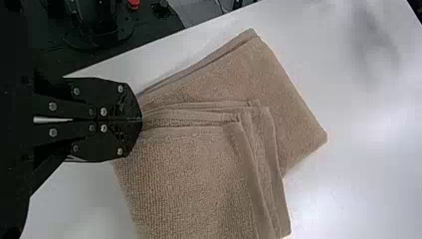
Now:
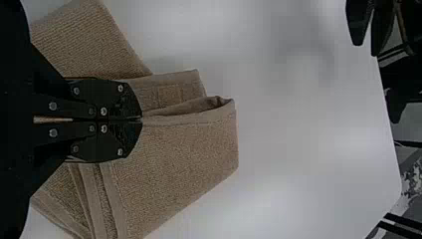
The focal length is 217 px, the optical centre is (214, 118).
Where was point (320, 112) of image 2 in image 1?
[400, 77]
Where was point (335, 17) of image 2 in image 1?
[381, 0]
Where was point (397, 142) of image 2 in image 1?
out of view
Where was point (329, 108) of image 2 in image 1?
[405, 73]
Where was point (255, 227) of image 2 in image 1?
[395, 184]
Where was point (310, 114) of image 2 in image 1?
[394, 81]
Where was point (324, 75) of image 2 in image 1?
[391, 47]
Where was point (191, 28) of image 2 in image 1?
[300, 33]
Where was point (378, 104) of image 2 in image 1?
out of view
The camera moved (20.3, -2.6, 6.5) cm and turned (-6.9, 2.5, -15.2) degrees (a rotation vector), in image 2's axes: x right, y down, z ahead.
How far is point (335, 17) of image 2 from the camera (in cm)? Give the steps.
In image 1: (381, 0)
Lens distortion: small
With the camera's turn undone = (381, 0) rotated by (6.9, -2.5, 15.2) degrees = (405, 19)
Shift in x = 405 - 335 = 70 px
Pixels from centre = 405 - 214 = 191 px
Depth = (focal length * move right - pixels from centre * move ahead) / shift = (217 * 20.3 - 191 * 6.5) / 70 = (4405.1 - 1241.5) / 70 = 3163.6 / 70 = 45.2 cm
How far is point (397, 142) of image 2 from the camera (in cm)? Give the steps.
In image 1: out of view, so can't triangulate
Estimated depth ≈ 143.0 cm
